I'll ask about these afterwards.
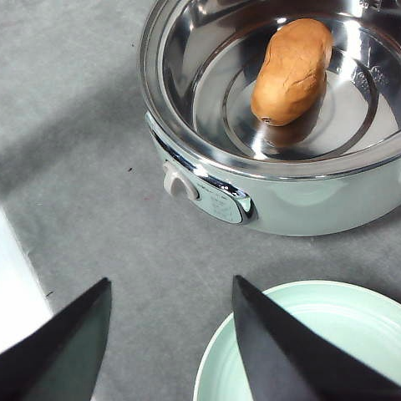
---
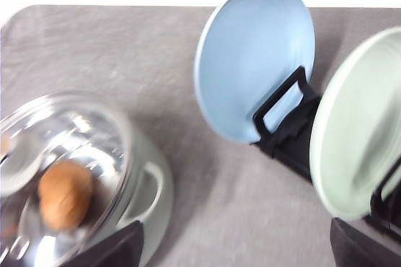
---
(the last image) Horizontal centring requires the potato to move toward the right.
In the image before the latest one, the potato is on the right.
